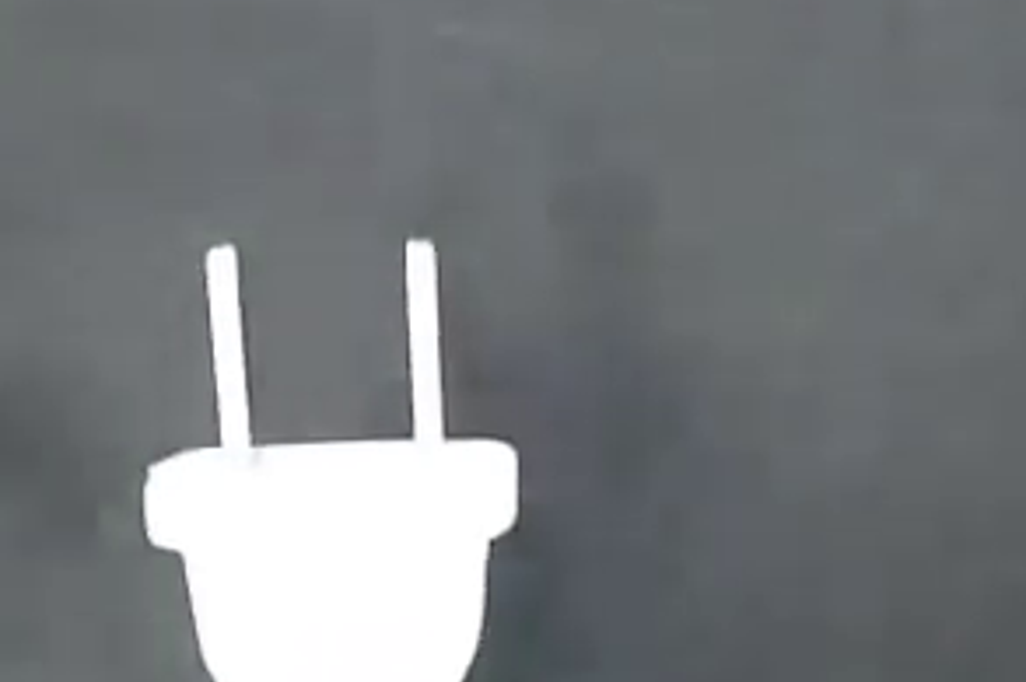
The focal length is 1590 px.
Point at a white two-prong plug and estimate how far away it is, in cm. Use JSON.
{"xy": [337, 557], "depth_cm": 10.9}
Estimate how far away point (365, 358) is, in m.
0.136
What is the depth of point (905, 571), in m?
0.146
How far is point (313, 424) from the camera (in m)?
0.137
